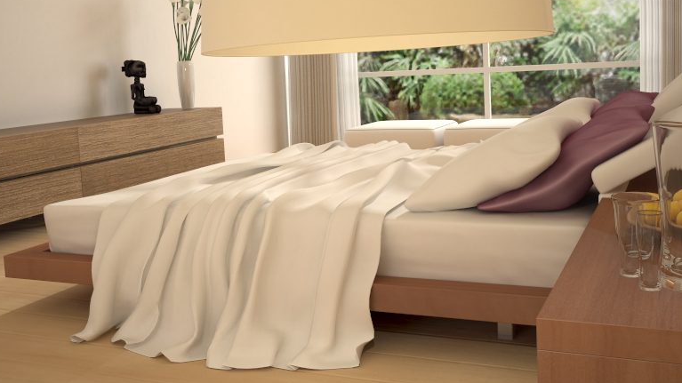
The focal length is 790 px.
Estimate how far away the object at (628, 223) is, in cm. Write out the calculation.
Endpoints: (633, 191), (633, 247)
Actual size ≈ 12.6 cm
Apparent size = 247 - 191 = 56 px
Distance = focal length · actual size / apparent size = 790 · 12.6 / 56 = 177.8 cm
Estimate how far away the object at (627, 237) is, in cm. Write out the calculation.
Endpoints: (625, 200), (625, 276)
Actual size ≈ 16.0 cm
Apparent size = 276 - 200 = 76 px
Distance = focal length · actual size / apparent size = 790 · 16.0 / 76 = 166.3 cm
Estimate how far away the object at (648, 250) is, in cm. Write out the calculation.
Endpoints: (649, 210), (647, 290)
Actual size ≈ 15.9 cm
Apparent size = √((649 - 647)² + (290 - 210)²) = 80 px
Distance = focal length · actual size / apparent size = 790 · 15.9 / 80 = 157.0 cm
